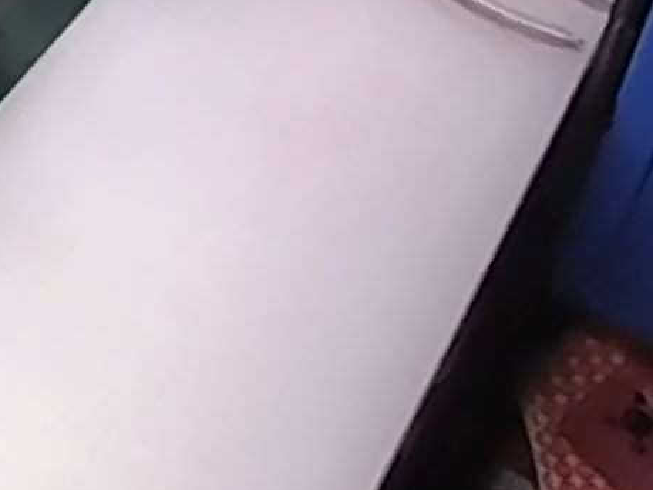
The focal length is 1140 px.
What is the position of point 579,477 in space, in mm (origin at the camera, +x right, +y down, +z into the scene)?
(157, 144, 744)

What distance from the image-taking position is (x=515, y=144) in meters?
0.622

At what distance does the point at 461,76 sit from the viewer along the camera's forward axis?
0.612 m

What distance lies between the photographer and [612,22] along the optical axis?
0.592 metres

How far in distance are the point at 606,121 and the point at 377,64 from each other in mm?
123

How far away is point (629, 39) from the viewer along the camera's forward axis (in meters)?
0.594

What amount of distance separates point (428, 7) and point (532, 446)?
0.995ft

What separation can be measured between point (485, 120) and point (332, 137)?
0.085 meters

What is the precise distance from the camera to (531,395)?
2.546 feet

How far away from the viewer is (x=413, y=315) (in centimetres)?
65.9

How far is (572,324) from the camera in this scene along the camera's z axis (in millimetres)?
809

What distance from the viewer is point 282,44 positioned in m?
0.633

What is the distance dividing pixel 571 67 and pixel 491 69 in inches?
1.57

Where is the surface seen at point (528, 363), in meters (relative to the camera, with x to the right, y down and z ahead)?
(0.134, 0.078, 0.788)

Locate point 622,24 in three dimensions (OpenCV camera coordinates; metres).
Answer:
(0.149, -0.112, 0.590)

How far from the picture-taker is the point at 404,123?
632 mm
